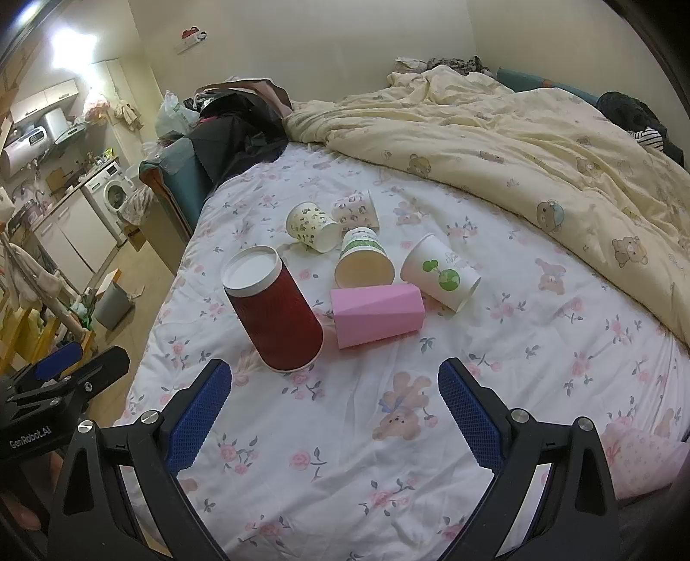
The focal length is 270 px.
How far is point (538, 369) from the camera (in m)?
0.206
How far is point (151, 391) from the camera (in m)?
0.279
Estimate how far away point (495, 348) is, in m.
0.246
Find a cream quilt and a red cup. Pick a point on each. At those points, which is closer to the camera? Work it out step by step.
Cream quilt: pixel (537, 152), depth ≈ 39.8 cm
Red cup: pixel (286, 334), depth ≈ 25.5 cm
Compare the depths: 25.5 < 39.8
Closer to the camera: red cup
